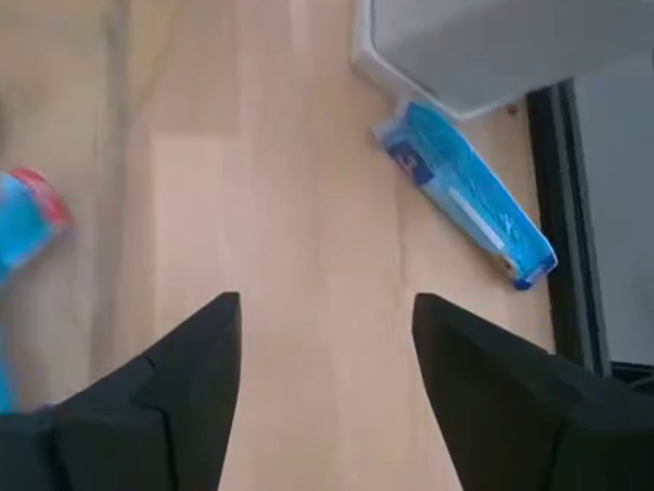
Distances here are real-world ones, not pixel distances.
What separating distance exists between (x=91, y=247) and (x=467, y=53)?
21.0cm

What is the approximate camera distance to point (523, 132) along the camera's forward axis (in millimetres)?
323

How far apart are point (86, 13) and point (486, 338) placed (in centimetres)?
26.8

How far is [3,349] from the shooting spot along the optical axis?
0.213 metres

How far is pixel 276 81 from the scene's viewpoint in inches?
10.79

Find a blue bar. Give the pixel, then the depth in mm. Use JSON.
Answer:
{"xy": [464, 190], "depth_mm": 276}

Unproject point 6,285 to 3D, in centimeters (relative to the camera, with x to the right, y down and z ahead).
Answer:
(-15.9, 2.0, 21.6)

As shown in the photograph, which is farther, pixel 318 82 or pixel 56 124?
pixel 318 82

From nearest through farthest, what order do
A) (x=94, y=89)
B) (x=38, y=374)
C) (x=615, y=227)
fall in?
(x=38, y=374), (x=94, y=89), (x=615, y=227)

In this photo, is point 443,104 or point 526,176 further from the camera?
point 526,176

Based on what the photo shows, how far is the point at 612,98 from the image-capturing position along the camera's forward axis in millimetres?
1533

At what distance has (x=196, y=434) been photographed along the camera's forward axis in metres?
0.076

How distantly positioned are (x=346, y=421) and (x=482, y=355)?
201mm

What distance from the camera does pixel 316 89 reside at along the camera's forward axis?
0.922 ft

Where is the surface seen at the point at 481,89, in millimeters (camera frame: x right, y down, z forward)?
(80, -82, 255)

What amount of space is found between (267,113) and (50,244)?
13.8 centimetres

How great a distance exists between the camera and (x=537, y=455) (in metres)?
0.064

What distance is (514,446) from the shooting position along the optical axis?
0.069 m
